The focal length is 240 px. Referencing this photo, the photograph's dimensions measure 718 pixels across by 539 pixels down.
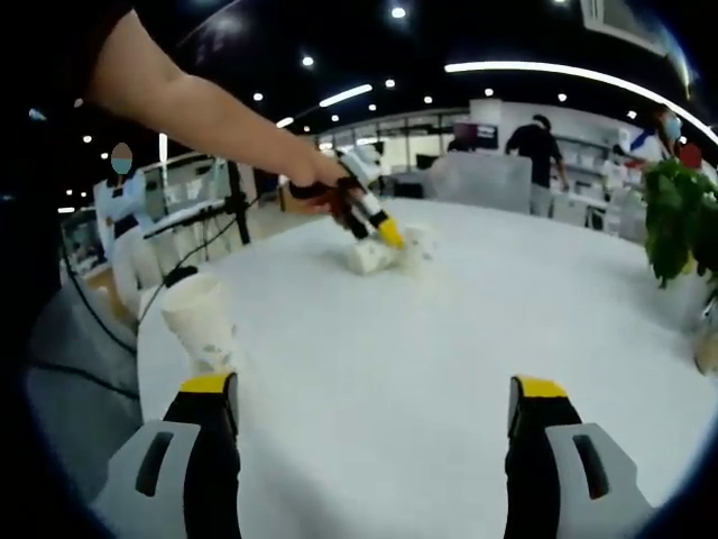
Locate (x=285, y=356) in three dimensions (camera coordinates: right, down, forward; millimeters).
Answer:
(-93, 91, 239)

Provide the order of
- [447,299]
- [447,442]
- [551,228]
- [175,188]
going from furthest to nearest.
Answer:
[175,188] → [551,228] → [447,299] → [447,442]

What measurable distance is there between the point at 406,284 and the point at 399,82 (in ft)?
16.383

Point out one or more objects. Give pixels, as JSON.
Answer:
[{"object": "plant", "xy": [679, 219]}]

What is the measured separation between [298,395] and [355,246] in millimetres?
259

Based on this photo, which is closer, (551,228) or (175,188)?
(551,228)

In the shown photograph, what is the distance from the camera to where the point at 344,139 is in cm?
580.8

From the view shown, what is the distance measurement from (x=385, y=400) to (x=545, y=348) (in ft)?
0.616

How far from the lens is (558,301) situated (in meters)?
0.279

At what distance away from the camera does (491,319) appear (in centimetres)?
26.9

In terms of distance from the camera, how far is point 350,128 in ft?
17.905

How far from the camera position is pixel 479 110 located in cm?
374.8

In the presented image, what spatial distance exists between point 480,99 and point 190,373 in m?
5.687

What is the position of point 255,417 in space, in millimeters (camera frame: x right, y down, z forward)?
(-102, 127, 165)

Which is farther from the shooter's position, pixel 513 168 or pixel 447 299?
pixel 513 168

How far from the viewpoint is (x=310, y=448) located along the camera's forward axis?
14.2 centimetres

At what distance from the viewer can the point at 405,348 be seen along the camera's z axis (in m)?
0.243

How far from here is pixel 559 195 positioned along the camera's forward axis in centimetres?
181.7
